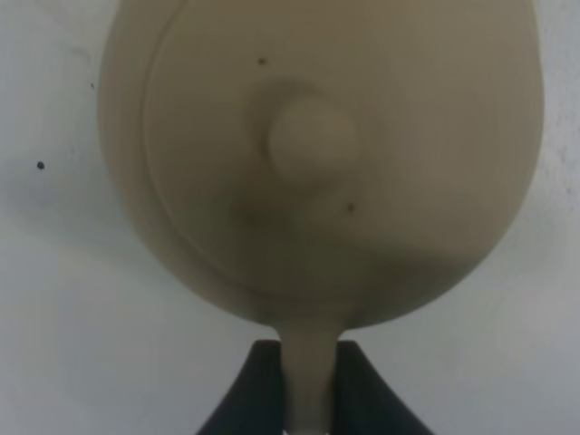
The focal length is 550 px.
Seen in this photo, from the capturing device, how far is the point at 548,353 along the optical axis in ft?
0.565

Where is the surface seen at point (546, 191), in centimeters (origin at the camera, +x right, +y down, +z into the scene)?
(7.2, -0.6, 15.4)

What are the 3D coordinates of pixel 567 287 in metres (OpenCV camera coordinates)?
(0.082, 0.021, 0.164)

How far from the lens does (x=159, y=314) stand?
0.594 ft

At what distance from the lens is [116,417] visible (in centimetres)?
20.1

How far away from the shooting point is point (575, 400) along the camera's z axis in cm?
17.6

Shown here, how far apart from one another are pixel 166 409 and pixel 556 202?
0.145m

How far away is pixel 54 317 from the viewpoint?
19.0cm

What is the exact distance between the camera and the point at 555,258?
0.161 metres

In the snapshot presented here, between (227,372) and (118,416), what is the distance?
0.159ft

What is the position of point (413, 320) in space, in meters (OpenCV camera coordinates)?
(0.039, 0.033, 0.174)

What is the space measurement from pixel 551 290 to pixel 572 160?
0.040 m

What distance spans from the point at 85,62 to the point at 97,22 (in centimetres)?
1.2

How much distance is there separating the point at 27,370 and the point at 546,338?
0.176 metres

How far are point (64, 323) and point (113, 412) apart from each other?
0.125 feet

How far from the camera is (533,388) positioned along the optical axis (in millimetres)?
177

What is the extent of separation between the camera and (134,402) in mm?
197

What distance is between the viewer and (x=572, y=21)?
13.8 centimetres
